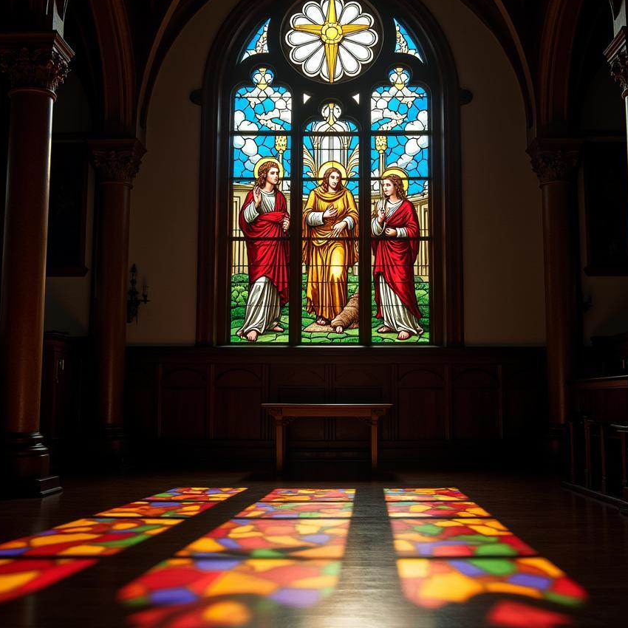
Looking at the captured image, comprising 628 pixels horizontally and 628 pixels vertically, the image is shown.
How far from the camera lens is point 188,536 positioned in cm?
496

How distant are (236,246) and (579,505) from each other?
20.7 ft

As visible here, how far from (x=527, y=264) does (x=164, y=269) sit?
17.0 ft

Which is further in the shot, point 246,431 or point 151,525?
point 246,431

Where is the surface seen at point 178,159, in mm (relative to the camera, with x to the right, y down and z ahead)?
(-1980, -2263, 10982)

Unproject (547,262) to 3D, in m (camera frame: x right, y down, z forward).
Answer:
(3.13, -0.69, 10.04)

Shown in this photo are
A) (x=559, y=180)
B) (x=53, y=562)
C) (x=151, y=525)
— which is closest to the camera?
(x=53, y=562)

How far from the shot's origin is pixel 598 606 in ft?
10.6

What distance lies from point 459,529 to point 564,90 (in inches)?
275

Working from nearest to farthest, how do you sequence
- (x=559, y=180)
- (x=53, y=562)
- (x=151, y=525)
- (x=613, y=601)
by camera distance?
(x=613, y=601)
(x=53, y=562)
(x=151, y=525)
(x=559, y=180)

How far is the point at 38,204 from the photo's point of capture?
7116mm

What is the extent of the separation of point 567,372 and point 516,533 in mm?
5016

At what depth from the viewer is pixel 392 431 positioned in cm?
1026

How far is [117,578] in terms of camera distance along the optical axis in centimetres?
382

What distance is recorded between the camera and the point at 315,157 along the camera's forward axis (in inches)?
438

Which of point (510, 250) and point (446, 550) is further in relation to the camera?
point (510, 250)

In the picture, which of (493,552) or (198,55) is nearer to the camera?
(493,552)

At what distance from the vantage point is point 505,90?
36.2ft

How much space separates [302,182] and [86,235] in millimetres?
3181

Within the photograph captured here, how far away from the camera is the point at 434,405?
33.7 ft

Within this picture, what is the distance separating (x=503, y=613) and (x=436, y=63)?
9506 millimetres

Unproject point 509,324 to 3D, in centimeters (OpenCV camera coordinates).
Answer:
(275, 15, 1053)

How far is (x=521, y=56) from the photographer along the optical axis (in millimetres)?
10498
